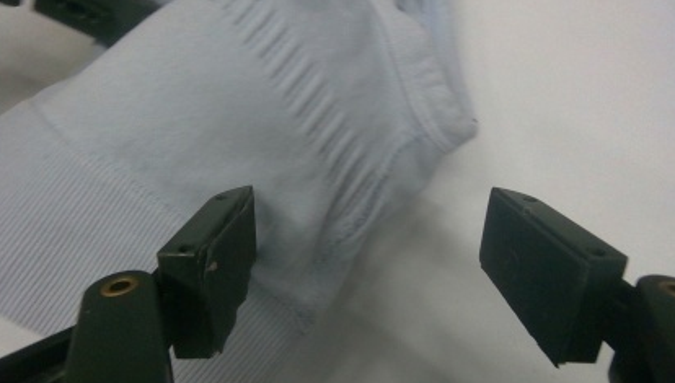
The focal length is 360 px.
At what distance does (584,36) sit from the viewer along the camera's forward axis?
8.44 inches

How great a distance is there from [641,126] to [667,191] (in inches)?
1.50

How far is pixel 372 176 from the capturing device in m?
0.139

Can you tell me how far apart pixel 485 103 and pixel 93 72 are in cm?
17.8

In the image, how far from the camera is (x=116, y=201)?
0.335 feet

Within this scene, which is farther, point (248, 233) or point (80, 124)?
point (80, 124)

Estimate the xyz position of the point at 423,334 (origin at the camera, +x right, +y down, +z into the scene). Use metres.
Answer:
(0.033, 0.056, 0.138)

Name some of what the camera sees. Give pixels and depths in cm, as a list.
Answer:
- ribbed hem (83,219): 10.9 cm

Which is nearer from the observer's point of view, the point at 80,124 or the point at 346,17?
the point at 80,124

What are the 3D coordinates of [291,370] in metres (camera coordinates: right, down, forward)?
(-0.017, 0.068, 0.133)

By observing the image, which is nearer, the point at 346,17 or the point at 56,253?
the point at 56,253

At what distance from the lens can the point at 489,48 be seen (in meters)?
0.209

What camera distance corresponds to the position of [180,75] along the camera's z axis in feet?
0.395

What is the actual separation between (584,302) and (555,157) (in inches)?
5.16

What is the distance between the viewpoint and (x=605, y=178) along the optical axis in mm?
169

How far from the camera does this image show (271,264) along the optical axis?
10.3 centimetres

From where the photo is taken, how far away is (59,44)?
20.9cm

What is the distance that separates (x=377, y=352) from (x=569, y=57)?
0.197 meters
